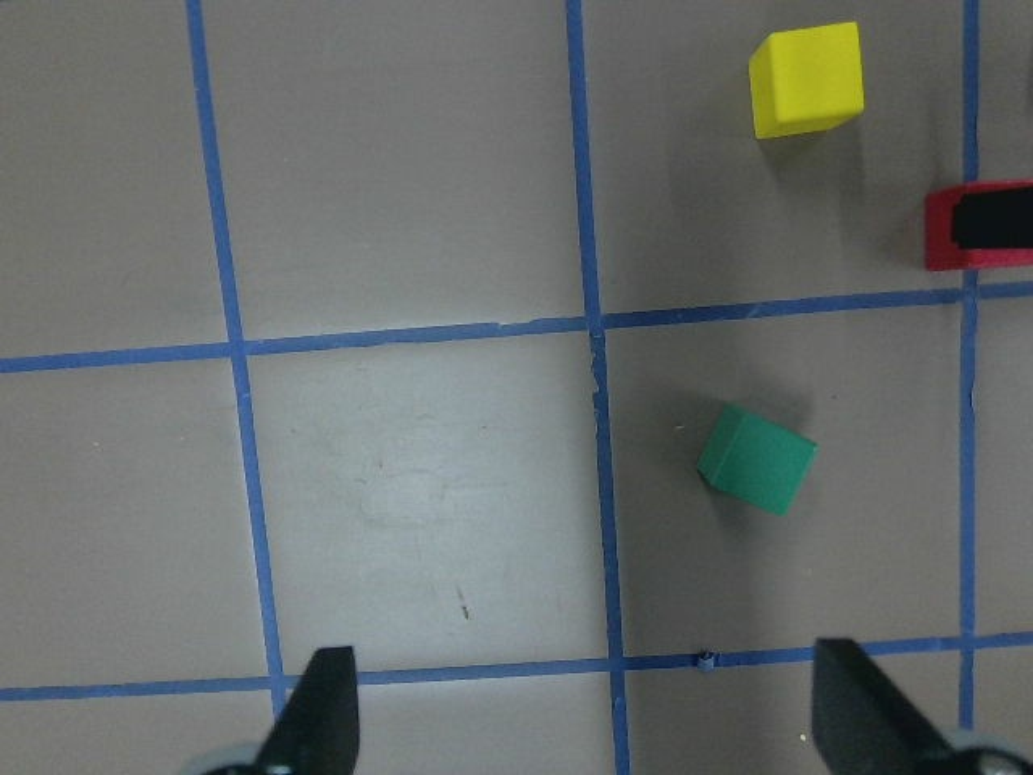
1. Cutting away the image from the bottom up, is the yellow block at (x=804, y=71) gone before the green block at (x=754, y=460)? Answer in JSON.
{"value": "no"}
2. As a diptych made by cutting this image in two, which panel shows the green block at (x=754, y=460), right or left? Answer in JSON.
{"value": "right"}
